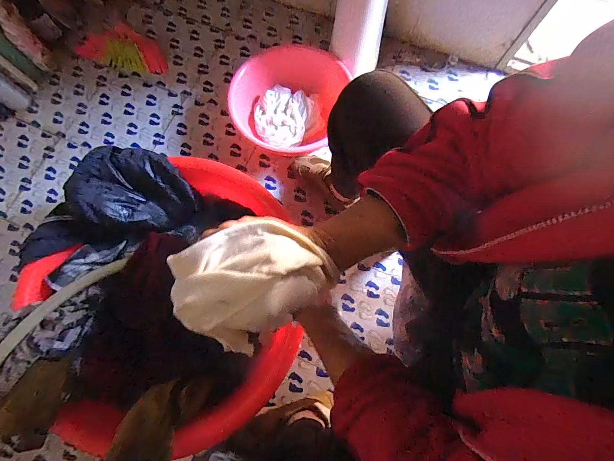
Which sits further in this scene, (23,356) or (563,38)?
(563,38)

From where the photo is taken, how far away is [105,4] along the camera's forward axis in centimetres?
115.4

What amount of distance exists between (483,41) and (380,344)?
1.025 m

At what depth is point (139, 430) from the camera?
0.524 meters

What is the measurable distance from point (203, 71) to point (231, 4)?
0.324 meters

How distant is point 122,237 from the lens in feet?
2.518

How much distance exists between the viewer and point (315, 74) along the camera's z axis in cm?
92.3

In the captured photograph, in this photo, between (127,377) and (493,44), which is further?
(493,44)

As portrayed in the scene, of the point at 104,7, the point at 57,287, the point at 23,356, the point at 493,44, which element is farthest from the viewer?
the point at 104,7

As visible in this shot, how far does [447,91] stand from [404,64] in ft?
0.599

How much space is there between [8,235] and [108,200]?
0.541 metres

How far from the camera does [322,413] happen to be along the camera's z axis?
655 mm

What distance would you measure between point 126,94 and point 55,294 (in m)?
0.766

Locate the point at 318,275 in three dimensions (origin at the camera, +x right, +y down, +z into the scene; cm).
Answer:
(1.2, 4.6, 29.8)

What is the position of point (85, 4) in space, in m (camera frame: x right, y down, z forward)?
(-0.855, -0.870, 1.114)

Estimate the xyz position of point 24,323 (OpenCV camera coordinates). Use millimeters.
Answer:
(-603, 198, 617)

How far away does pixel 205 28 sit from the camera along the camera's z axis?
110.3cm

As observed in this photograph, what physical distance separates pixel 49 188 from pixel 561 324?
127.9 centimetres

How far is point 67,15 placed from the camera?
1.087 meters

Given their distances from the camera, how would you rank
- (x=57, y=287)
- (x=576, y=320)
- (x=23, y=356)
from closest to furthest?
(x=576, y=320)
(x=23, y=356)
(x=57, y=287)

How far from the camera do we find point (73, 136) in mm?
1015

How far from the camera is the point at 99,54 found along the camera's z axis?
1.099 meters

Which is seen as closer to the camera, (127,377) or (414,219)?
(414,219)
